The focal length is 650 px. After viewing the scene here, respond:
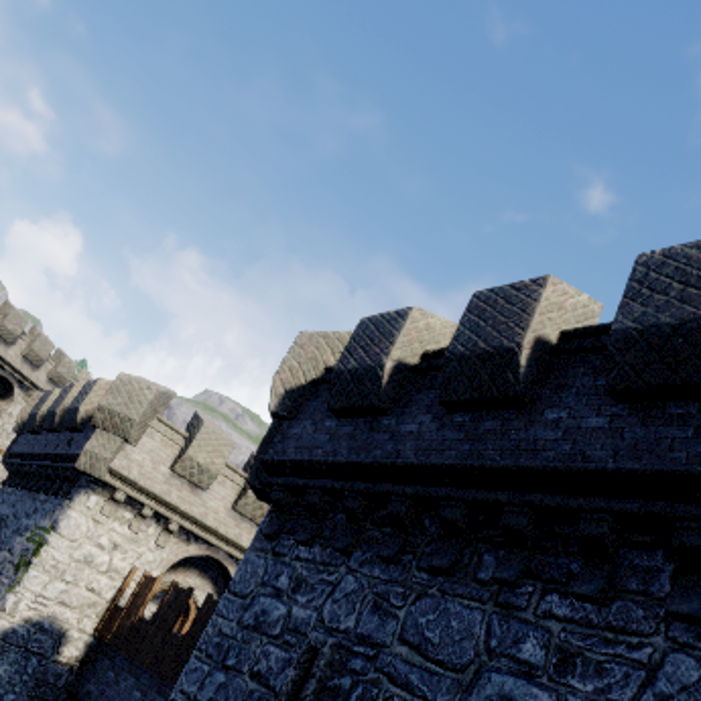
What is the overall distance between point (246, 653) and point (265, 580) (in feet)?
3.98

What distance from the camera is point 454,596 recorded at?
24.4 feet

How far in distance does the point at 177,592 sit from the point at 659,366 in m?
14.6

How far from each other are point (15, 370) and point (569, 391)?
43.0 m

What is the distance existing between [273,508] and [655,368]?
7191 millimetres

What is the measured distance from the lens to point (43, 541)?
18.9m

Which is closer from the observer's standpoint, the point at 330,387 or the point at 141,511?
the point at 330,387

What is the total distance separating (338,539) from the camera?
937cm

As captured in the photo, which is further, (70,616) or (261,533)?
(70,616)

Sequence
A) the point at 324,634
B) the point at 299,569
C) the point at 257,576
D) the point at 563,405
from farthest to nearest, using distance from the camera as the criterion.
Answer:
the point at 257,576, the point at 299,569, the point at 324,634, the point at 563,405

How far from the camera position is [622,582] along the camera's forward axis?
241 inches

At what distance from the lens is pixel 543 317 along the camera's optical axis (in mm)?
8306

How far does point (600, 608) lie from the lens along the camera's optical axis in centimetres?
609

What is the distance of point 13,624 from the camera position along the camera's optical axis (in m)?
17.7

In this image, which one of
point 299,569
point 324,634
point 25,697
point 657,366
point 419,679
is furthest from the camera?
point 25,697

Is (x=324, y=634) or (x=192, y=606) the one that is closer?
(x=324, y=634)

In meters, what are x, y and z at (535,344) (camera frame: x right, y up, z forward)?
(2.34, 0.04, 8.14)

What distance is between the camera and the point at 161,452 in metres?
20.5

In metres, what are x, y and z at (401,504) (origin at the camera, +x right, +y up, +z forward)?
(0.70, -2.14, 8.63)

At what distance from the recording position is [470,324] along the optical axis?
29.7 ft

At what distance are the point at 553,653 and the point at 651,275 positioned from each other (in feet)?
13.9

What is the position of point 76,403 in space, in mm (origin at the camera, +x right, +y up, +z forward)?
(-9032, -1895, 22034)

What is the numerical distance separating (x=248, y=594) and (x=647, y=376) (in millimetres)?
7086
